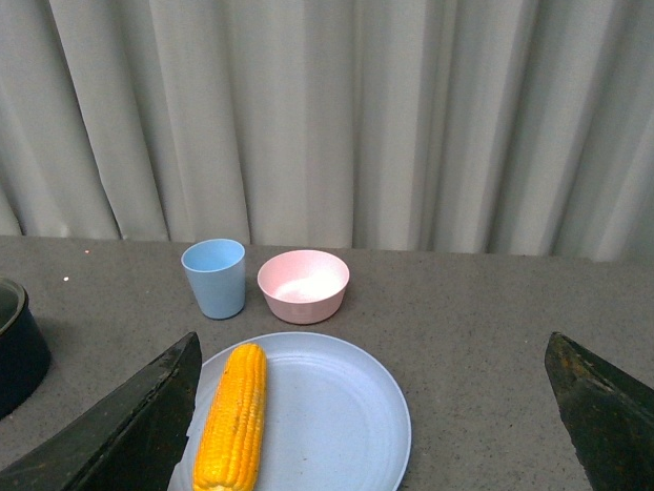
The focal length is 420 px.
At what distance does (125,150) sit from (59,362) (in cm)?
31.2

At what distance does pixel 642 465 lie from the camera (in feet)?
0.234

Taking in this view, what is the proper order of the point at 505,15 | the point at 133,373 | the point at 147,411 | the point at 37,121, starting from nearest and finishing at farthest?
1. the point at 147,411
2. the point at 133,373
3. the point at 505,15
4. the point at 37,121

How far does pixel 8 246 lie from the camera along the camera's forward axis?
2.327 feet

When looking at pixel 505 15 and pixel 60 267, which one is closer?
pixel 505 15

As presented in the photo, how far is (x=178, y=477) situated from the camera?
33.3 cm

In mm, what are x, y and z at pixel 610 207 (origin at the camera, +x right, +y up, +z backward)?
(421, 56, -613)

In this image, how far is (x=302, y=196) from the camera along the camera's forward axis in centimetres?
64.7

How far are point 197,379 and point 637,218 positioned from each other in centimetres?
71.6

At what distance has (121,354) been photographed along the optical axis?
488 millimetres

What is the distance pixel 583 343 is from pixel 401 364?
223 mm

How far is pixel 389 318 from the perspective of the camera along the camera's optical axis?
0.535 metres

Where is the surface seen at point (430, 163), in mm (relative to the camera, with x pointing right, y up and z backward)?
(159, 126, -643)

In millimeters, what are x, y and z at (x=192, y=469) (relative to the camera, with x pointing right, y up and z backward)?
(-111, -185, -342)

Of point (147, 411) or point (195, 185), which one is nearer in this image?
point (147, 411)

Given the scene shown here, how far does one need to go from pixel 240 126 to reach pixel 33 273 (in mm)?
388

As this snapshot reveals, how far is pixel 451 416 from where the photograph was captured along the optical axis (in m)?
0.404

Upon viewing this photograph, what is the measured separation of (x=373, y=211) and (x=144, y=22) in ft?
1.376

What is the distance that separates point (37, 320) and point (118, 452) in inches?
23.25

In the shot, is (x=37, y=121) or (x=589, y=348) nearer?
(x=589, y=348)

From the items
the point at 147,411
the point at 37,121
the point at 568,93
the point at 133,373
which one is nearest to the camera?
the point at 147,411

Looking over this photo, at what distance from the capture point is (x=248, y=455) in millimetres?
328

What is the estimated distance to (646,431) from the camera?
0.230ft
